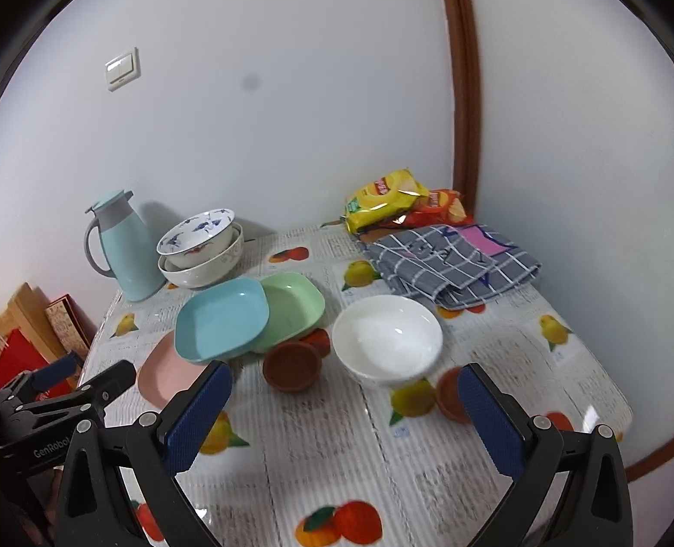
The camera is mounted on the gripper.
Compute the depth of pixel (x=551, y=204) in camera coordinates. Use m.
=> 0.405 m
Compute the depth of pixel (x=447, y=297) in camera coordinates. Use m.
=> 0.363 m
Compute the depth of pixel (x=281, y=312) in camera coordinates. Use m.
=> 0.407 m
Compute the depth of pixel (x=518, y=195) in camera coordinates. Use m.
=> 0.498 m
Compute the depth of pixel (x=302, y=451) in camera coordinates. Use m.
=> 0.235 m
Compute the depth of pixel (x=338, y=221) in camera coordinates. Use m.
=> 0.650 m
